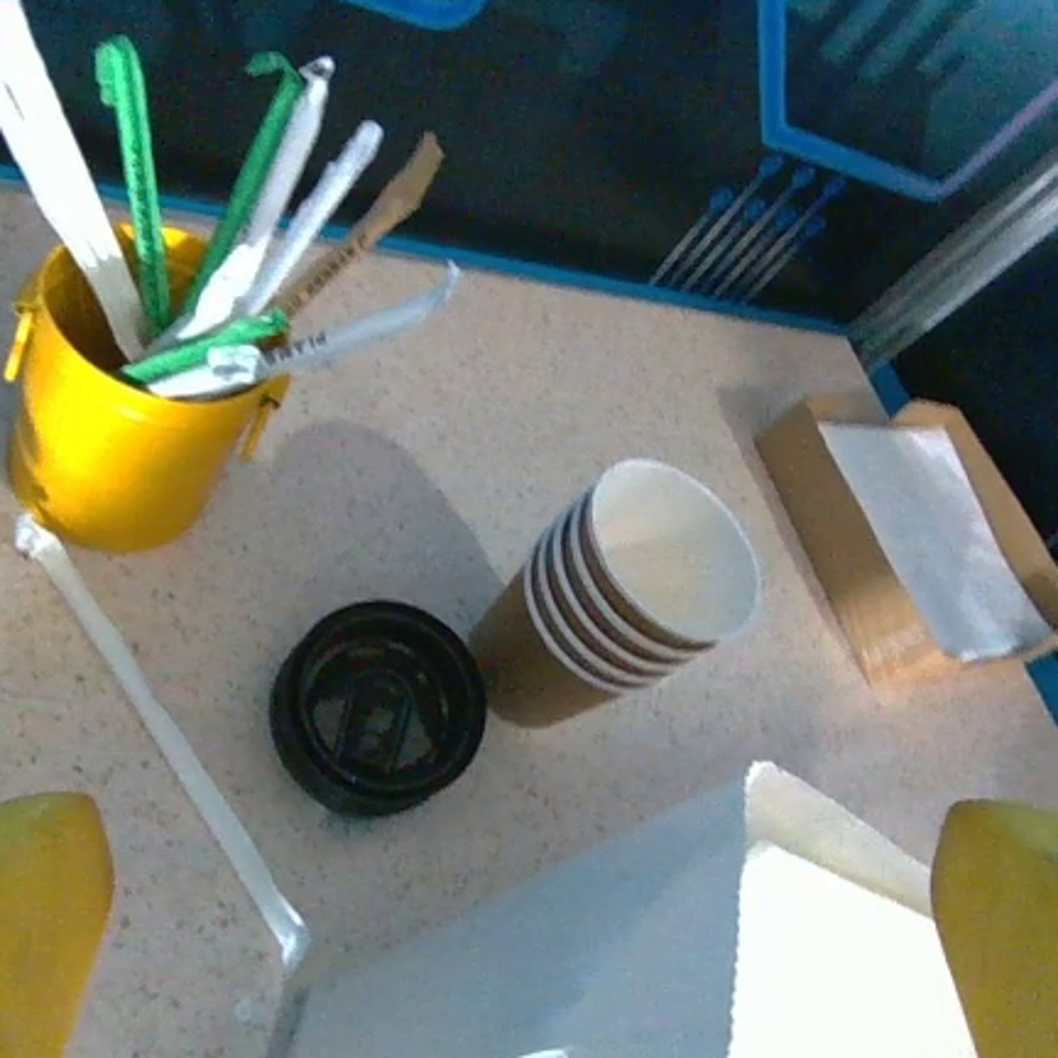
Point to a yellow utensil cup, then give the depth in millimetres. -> (x=113, y=429), 362 mm
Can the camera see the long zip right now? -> No.
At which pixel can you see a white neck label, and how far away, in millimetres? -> Not visible.
